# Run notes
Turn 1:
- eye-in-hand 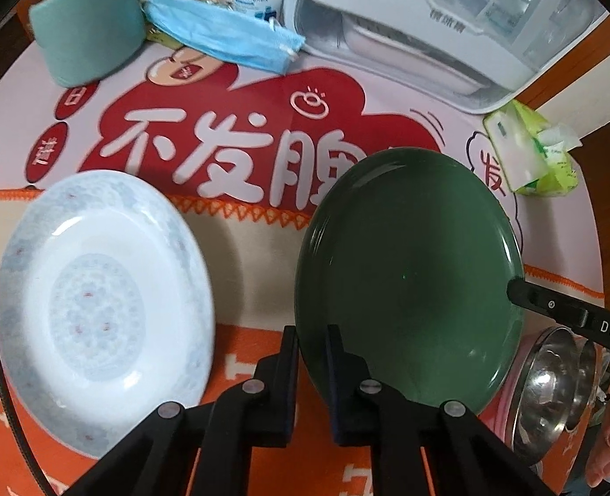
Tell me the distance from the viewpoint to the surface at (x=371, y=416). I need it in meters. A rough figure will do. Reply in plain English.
Estimated at 0.07 meters.

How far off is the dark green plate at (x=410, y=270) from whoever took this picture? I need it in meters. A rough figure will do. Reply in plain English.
0.14 meters, roughly.

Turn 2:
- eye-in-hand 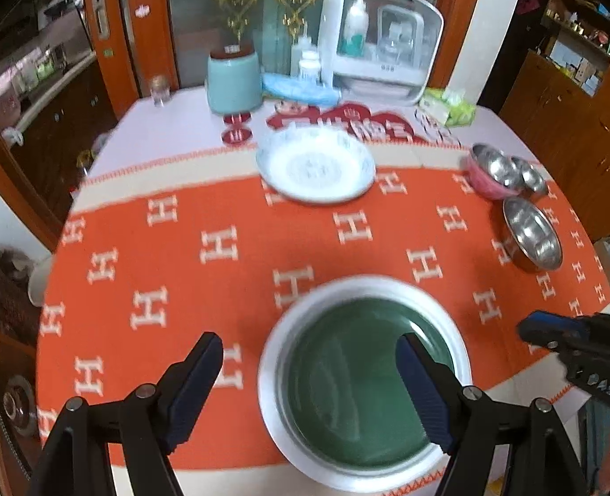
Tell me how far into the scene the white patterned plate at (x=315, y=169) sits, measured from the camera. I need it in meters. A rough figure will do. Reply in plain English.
Roughly 0.41 meters from the viewpoint.

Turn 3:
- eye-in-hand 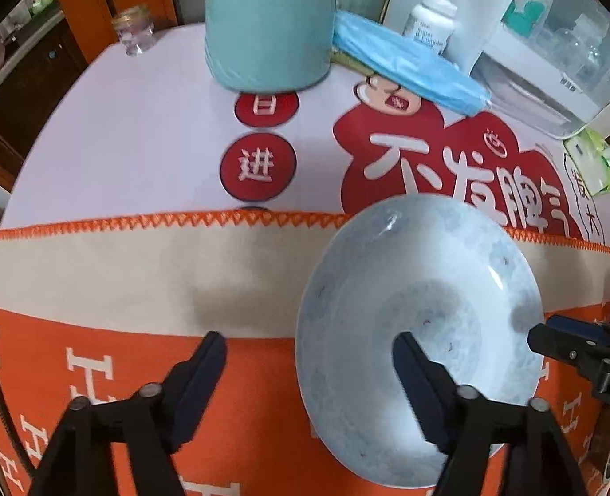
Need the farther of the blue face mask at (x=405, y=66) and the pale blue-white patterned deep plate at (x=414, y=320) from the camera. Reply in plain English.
The blue face mask is further.

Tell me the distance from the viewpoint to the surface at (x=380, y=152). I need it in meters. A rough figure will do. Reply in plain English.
Looks like 0.20 meters.

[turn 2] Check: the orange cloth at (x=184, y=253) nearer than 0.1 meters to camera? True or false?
False

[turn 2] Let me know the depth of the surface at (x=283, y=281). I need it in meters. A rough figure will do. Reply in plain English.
Depth: 0.31 meters.

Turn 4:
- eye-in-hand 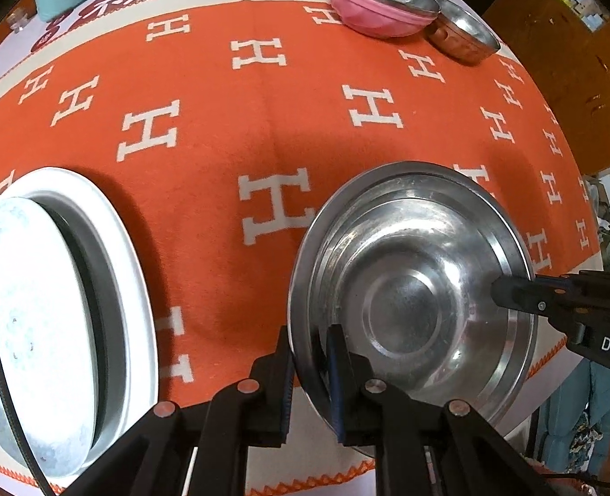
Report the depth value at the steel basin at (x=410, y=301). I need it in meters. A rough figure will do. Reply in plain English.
Somewhere near 0.16 meters.

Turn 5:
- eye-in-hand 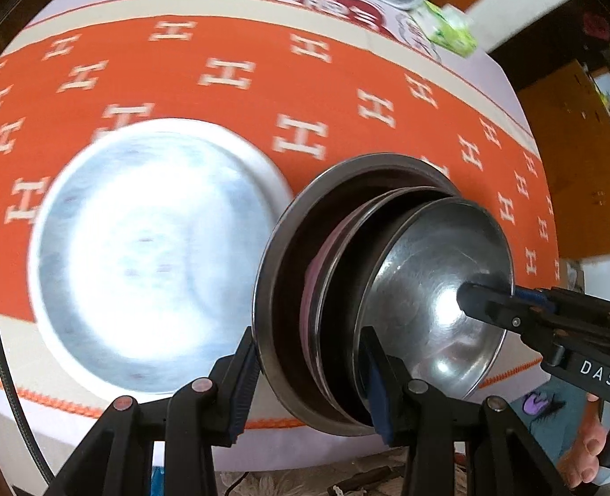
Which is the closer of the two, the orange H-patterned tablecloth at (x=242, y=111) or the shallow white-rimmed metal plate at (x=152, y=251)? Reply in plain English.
The shallow white-rimmed metal plate is nearer.

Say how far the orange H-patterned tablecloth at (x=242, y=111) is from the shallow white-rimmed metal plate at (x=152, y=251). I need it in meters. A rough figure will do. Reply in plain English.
I get 0.15 meters.

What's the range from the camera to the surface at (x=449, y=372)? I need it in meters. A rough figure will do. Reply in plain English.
Its depth is about 0.13 meters.

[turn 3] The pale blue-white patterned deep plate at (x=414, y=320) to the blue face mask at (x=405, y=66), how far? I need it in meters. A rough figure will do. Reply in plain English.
Best guess: 0.23 meters.

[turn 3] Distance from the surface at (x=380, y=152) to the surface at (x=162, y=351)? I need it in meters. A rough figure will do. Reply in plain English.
~0.21 meters

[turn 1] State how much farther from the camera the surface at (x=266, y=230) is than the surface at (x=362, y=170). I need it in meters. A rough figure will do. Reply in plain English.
By about 0.04 meters.

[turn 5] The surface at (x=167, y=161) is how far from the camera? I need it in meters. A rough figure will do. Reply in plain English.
That's 0.18 meters.

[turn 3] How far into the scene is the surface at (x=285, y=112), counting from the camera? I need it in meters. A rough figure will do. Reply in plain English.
The camera is 0.21 meters from the surface at (x=285, y=112).

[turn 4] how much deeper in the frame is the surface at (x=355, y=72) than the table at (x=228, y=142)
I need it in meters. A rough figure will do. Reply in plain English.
by 0.04 meters

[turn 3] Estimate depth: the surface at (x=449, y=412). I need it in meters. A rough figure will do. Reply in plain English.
Roughly 0.06 meters from the viewpoint.

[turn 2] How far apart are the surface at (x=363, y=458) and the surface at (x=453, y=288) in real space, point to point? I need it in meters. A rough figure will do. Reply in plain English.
Straight line: 0.24 meters.

